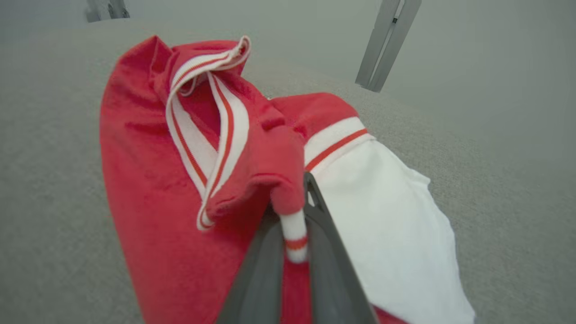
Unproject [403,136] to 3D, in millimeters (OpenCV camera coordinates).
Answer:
(127, -27, 242)

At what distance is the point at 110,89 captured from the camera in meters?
0.151

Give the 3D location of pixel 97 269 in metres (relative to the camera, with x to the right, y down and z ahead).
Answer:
(-0.110, 0.063, 0.123)

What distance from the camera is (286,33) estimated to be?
625 millimetres

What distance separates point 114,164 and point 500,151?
15.20 inches

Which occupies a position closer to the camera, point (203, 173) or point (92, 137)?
point (203, 173)

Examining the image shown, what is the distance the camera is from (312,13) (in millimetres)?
563

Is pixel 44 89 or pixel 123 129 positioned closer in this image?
pixel 123 129

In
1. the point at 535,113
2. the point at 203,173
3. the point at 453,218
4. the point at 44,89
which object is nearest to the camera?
the point at 203,173

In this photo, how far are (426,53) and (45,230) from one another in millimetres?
666

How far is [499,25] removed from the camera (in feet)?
1.353

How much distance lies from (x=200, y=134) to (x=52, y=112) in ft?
0.590

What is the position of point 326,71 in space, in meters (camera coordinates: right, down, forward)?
(0.110, -0.257, 0.636)

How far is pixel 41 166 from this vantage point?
0.162 meters

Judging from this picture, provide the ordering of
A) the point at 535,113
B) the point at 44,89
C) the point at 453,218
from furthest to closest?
the point at 535,113 > the point at 44,89 > the point at 453,218

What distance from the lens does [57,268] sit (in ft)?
0.399

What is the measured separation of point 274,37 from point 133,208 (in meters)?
0.653

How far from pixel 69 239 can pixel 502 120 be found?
75.4cm

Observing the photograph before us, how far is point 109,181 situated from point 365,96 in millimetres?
295

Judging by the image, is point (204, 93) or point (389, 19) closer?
point (204, 93)

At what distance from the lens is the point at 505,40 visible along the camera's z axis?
0.422 meters

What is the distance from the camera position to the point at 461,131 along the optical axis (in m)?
0.280

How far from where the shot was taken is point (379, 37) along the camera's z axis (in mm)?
527
